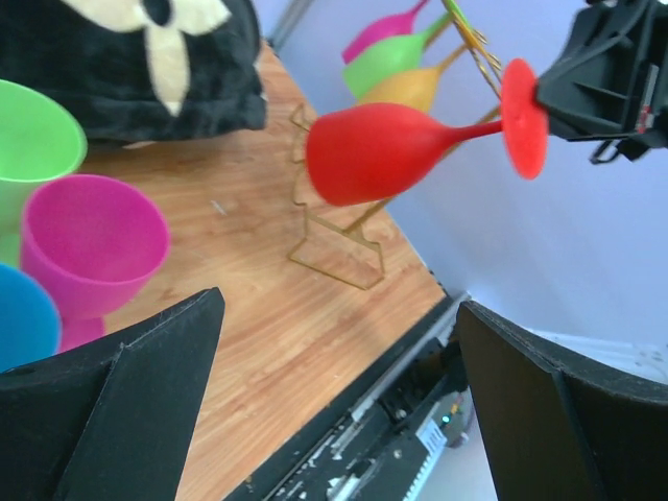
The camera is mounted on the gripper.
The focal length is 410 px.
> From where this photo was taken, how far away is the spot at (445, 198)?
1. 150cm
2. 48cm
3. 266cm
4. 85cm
4
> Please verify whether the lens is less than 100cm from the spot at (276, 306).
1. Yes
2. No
1
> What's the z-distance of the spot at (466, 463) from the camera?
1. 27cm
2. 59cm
2
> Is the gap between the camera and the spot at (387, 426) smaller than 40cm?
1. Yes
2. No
2
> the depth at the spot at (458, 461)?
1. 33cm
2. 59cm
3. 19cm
2
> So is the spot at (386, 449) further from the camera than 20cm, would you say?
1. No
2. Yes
2
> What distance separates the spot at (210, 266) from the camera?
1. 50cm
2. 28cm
1
